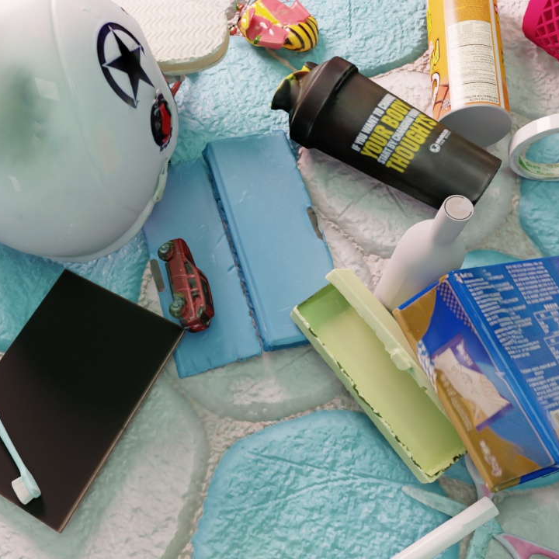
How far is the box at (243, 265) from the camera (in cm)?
69.7
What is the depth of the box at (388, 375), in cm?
61.2
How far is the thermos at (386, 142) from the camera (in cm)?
71.6
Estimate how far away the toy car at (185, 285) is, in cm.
66.0
